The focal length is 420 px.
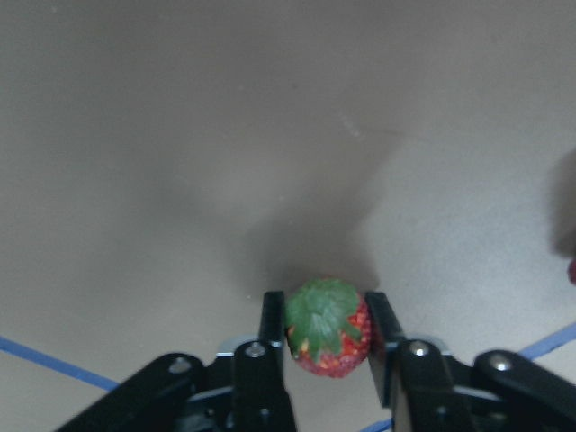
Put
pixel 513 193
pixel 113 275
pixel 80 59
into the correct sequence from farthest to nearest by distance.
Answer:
pixel 113 275 > pixel 513 193 > pixel 80 59

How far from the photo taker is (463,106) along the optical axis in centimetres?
10.9

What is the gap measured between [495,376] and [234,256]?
3.29 inches

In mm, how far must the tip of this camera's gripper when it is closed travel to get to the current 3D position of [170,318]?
59

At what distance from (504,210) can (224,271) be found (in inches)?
3.64

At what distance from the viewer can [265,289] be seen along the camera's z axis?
15.1cm

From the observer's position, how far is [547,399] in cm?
9.0

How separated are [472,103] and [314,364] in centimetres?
8.8

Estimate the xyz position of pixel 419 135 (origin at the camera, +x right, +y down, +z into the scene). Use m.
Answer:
(0.034, -0.022, 0.113)

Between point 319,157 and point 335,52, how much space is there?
1.12 inches

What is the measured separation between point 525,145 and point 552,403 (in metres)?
0.065

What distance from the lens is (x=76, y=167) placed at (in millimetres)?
122

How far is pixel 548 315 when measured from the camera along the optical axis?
15.8 centimetres

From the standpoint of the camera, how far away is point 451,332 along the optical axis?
0.165 m

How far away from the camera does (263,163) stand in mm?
119

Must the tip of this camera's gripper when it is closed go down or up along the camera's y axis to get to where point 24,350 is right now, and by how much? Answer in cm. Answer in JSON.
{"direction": "down", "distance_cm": 1.9}

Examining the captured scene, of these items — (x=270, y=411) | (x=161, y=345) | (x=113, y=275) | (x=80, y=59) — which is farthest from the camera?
(x=161, y=345)

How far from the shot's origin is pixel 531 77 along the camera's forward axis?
4.09 inches

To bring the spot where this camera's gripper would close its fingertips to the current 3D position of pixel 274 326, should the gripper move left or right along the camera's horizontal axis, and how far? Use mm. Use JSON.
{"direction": "left", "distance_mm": 18}

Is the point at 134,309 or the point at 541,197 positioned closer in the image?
the point at 541,197

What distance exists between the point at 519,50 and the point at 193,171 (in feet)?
0.294

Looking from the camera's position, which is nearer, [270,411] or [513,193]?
[270,411]

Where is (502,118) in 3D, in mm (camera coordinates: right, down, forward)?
(55, -25, 111)

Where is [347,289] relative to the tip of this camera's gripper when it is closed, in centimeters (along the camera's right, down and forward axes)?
(0.6, -1.4, -1.9)

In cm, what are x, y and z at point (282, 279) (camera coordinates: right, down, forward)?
(-0.5, 2.3, 14.7)

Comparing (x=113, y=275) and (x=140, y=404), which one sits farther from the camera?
(x=113, y=275)

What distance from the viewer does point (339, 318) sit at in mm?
132
